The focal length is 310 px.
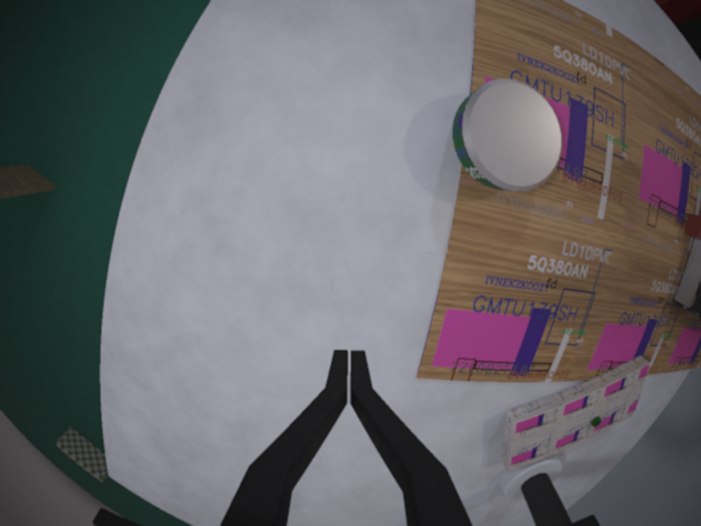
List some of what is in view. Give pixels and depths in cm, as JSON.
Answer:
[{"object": "box", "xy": [572, 414], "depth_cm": 26.6}, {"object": "can", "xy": [507, 136], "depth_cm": 18.8}, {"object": "block", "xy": [693, 226], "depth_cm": 20.9}, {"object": "nut", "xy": [596, 421], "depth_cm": 26.3}]

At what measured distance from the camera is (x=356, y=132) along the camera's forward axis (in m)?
0.228

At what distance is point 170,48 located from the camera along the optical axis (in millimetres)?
967

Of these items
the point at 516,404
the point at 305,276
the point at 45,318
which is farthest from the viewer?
the point at 45,318

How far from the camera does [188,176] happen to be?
9.46 inches

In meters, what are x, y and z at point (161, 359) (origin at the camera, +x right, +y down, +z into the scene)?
(-0.210, 0.108, 0.292)

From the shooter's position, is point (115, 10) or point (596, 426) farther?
point (115, 10)

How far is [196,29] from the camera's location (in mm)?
203

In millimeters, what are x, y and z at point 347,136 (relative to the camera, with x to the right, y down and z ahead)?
(-2, -98, 229)

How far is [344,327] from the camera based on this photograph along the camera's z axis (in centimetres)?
27.0

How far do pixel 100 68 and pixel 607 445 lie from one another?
2.172m

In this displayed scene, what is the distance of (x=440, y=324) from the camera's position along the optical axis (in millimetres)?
264

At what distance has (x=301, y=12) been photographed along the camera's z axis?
7.89 inches

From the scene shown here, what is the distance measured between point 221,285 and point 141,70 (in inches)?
55.24

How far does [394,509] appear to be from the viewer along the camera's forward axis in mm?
347

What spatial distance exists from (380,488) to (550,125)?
436 mm

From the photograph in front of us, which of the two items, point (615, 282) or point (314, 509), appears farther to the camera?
point (314, 509)

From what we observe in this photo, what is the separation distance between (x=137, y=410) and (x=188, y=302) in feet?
0.697
